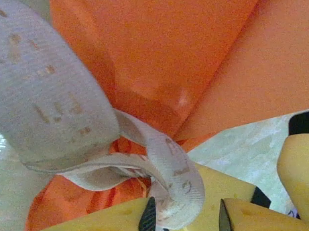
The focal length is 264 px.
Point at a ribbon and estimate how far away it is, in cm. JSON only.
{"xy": [50, 106], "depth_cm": 6.0}
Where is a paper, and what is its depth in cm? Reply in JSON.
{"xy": [191, 39], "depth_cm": 8.3}
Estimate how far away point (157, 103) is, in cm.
9.4
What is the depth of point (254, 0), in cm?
8.0
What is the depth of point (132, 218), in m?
0.073
